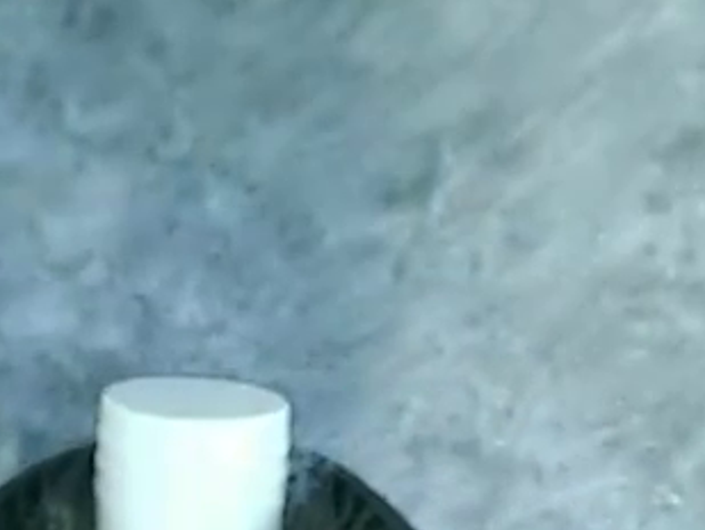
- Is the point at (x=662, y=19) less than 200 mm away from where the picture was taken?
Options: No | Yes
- Yes
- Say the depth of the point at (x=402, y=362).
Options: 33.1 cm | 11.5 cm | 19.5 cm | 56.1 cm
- 11.5 cm
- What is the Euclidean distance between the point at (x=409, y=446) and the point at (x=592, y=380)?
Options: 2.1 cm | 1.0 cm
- 2.1 cm
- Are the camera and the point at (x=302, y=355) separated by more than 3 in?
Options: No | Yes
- Yes
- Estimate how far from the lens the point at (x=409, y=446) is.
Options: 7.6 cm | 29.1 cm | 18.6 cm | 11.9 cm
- 11.9 cm
